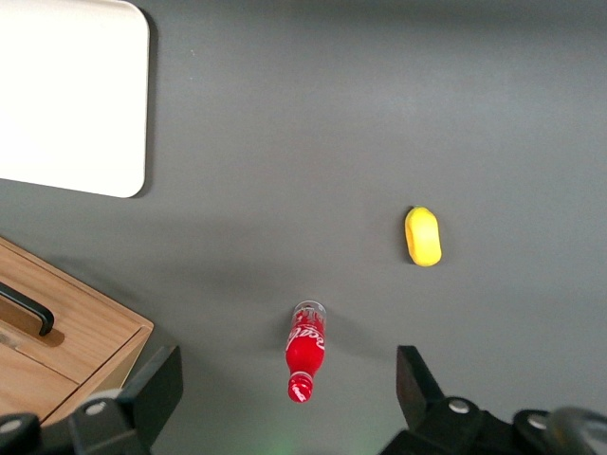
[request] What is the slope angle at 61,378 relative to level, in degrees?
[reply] 90
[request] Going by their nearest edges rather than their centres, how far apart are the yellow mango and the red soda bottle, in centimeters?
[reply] 15.7
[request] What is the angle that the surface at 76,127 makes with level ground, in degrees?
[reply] 0
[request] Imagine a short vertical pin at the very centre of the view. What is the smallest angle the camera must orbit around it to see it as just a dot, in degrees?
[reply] 15
